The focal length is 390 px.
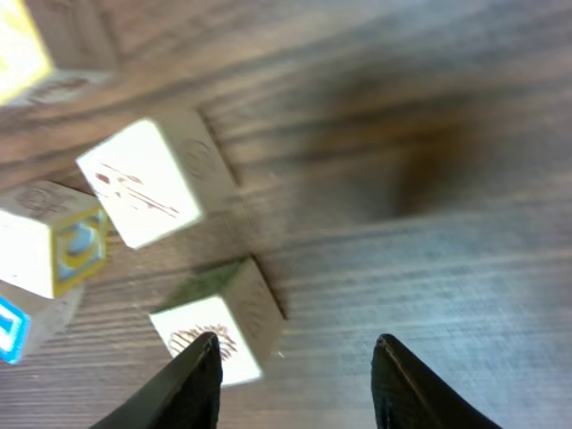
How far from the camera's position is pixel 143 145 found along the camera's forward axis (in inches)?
4.14

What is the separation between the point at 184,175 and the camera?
0.352ft

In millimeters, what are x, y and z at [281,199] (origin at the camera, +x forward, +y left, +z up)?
(132, 1, 5)

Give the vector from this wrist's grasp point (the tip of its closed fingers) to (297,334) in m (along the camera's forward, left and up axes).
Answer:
(0.053, -0.002, -0.011)

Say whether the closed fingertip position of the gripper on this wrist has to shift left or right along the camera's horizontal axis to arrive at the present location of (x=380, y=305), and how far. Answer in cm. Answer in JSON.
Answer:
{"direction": "right", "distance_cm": 3.1}

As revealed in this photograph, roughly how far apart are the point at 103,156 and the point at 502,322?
13.3 cm

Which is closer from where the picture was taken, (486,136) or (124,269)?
(486,136)

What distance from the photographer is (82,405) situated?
201mm

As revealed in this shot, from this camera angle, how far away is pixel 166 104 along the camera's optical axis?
5.20 inches

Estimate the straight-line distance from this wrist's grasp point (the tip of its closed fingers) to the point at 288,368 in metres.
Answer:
0.07

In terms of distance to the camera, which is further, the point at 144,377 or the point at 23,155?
the point at 144,377

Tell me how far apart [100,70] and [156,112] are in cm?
2.1

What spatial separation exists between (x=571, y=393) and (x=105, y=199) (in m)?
0.16

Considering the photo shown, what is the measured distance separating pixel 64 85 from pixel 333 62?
0.275 ft

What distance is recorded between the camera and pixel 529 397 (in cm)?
13.0

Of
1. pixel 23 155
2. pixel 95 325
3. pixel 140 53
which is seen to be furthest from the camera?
pixel 95 325

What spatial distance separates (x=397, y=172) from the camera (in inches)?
4.64

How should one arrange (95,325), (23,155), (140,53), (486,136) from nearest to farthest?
1. (486,136)
2. (140,53)
3. (23,155)
4. (95,325)

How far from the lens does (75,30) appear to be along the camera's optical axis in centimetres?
11.8

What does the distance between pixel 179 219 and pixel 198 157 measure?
21mm

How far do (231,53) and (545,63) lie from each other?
0.288ft

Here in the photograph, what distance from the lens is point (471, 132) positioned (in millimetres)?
108

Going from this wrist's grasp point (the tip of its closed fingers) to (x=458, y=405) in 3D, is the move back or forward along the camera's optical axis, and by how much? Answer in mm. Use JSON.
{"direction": "back", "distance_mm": 35}

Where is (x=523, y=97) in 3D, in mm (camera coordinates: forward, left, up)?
(102, -64, 32)

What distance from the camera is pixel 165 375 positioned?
0.07m

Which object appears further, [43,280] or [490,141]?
[43,280]

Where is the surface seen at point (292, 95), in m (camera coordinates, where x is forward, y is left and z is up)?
(0.119, -0.002, 0.037)
